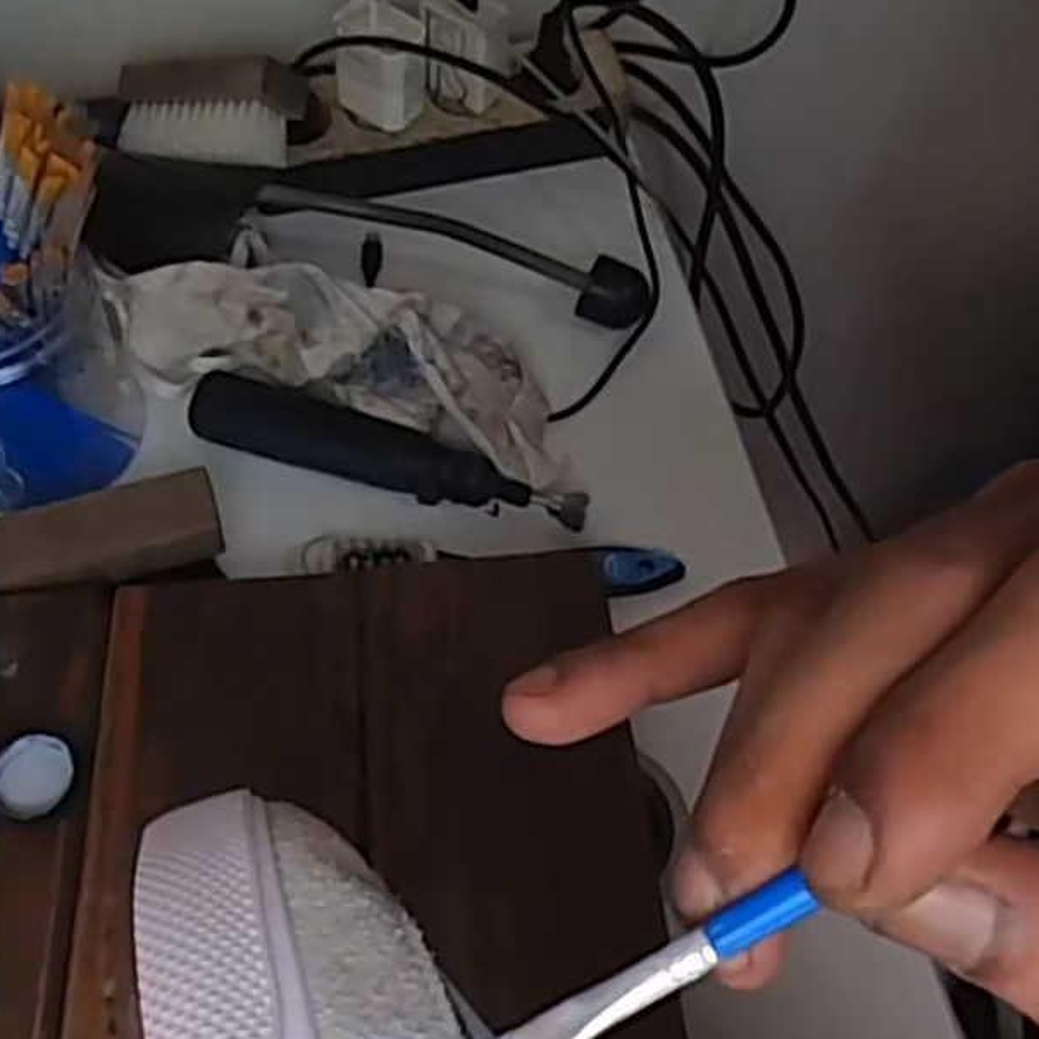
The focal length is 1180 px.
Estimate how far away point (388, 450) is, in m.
0.487
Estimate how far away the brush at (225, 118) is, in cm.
56.4
